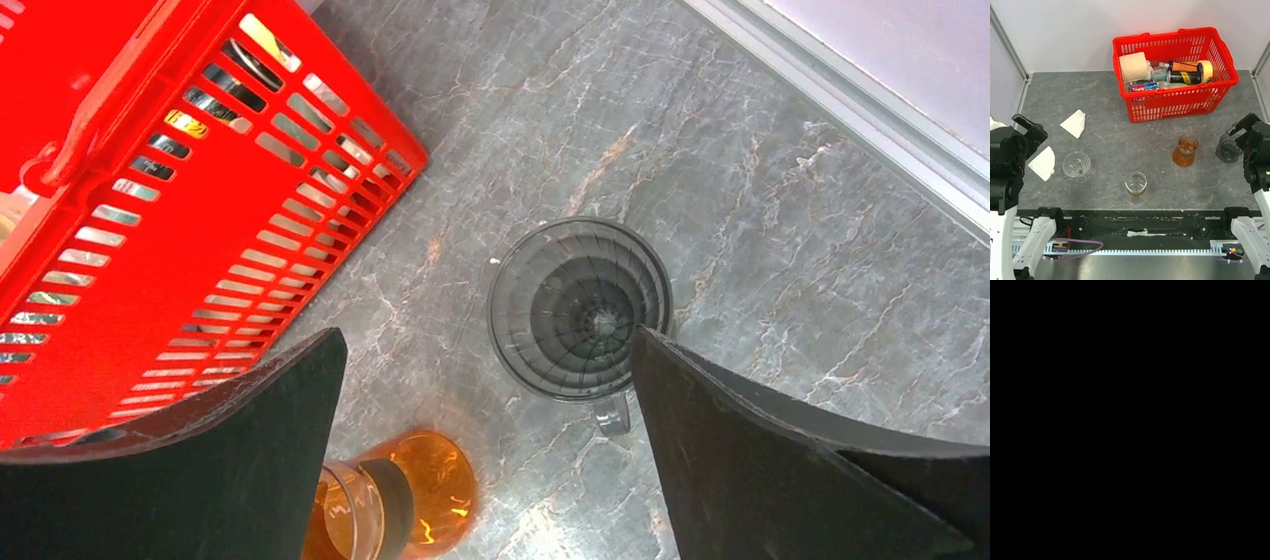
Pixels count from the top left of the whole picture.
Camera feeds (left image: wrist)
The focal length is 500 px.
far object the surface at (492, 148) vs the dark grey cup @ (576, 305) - the surface at (492, 148)
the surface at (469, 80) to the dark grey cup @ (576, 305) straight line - 23.2 centimeters
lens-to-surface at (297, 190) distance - 35.3 centimeters
